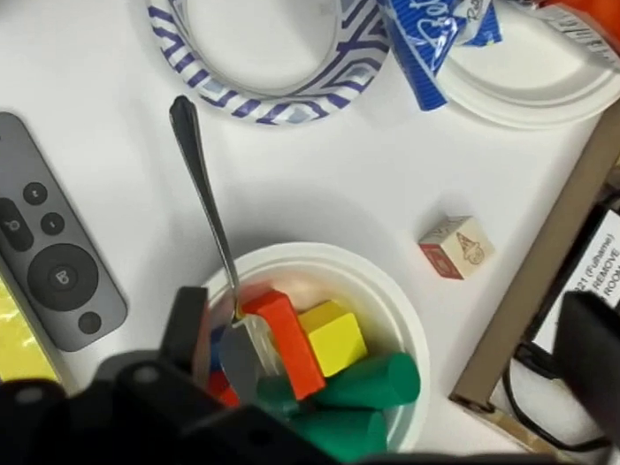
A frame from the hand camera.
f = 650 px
For point [19, 54] versus point [424, 131], closer to the camera is point [19, 54].
Measured from the camera, point [416, 200] is 44.0 centimetres away.
Point [531, 413] lies at roughly 45.8 centimetres from the camera.
